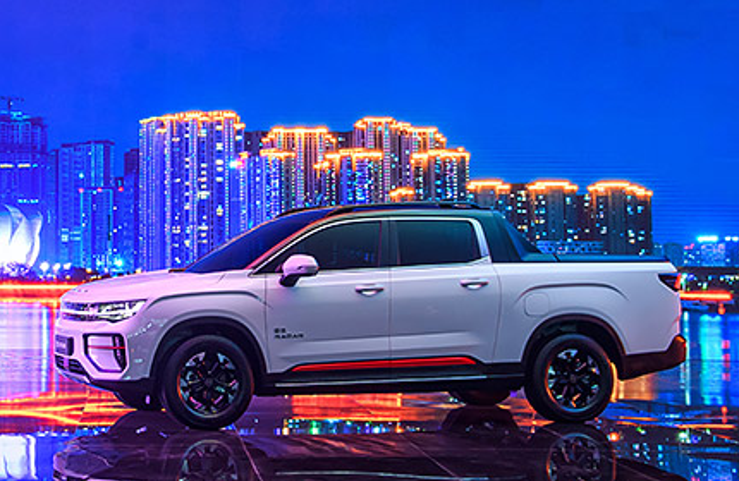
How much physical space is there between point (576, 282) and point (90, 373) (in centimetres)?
448

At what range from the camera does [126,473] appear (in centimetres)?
671

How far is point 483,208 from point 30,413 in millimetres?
4832

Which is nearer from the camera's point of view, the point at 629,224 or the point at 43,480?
the point at 43,480

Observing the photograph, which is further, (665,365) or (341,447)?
(665,365)

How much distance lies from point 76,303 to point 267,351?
6.03 feet

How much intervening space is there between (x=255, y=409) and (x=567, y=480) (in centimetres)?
463

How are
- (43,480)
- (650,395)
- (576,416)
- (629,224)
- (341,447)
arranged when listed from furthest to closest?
(629,224)
(650,395)
(576,416)
(341,447)
(43,480)

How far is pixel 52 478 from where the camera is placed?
21.5 ft

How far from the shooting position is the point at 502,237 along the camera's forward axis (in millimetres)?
9331

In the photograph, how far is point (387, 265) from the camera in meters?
9.02

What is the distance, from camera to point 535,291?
9.12m

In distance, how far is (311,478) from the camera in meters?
6.50

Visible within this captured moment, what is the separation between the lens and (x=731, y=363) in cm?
1778

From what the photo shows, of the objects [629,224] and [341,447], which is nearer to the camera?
[341,447]

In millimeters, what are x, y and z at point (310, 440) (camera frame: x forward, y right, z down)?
(8106, -481, 1629)

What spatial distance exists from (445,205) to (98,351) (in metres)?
3.44

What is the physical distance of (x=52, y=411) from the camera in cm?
999

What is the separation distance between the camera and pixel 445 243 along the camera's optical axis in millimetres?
9232

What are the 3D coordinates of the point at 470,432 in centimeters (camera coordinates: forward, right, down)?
(864, 88, 167)

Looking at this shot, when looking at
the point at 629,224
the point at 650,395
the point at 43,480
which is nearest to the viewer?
the point at 43,480

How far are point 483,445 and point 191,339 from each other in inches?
105

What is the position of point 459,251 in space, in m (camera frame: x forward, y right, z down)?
(9.20, 0.84, 0.10)
